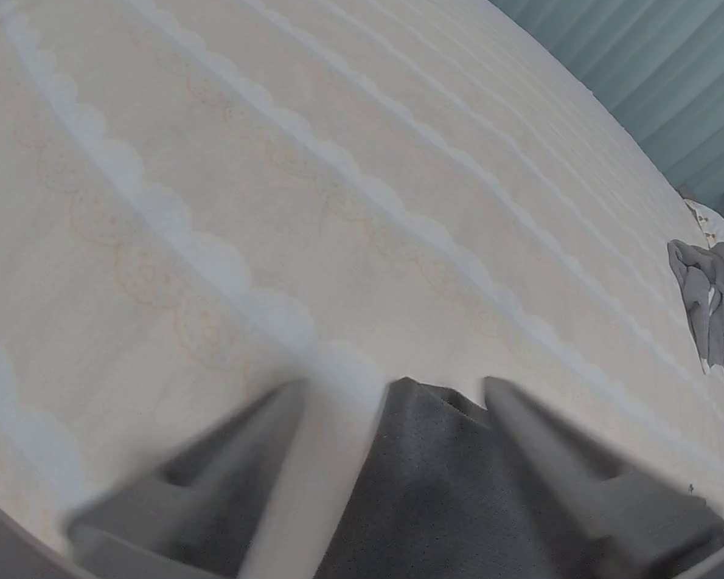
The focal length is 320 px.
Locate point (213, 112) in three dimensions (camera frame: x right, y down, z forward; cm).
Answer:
(-7.0, -7.7, 12.3)

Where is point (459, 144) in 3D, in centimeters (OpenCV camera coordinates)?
(6.6, -9.8, 19.4)

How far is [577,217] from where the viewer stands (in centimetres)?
23.3

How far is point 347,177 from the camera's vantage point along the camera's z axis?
5.54 inches

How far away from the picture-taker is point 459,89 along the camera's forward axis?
0.23 meters

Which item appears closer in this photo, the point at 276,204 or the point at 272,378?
the point at 272,378

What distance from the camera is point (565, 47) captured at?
2.918ft

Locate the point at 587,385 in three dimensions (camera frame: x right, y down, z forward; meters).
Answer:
(0.128, 0.061, 0.157)

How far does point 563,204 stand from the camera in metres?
0.23

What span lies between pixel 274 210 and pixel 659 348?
1.091 ft

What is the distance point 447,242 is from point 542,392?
9.0 cm

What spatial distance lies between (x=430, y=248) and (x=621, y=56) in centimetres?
148.6

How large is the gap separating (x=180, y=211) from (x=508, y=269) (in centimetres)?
16.0

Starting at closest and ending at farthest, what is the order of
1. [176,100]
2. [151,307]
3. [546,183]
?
[151,307]
[176,100]
[546,183]

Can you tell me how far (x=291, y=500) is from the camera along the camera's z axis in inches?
3.43

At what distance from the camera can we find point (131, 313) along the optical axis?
0.09 m

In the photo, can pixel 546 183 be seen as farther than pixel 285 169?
Yes

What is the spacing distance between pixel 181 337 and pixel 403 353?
0.08m

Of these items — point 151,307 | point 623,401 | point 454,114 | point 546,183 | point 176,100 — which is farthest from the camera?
point 546,183

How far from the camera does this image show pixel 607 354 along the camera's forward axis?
17.6cm

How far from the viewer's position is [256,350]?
0.10 m

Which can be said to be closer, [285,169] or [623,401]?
[285,169]

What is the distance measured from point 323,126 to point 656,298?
0.37 m
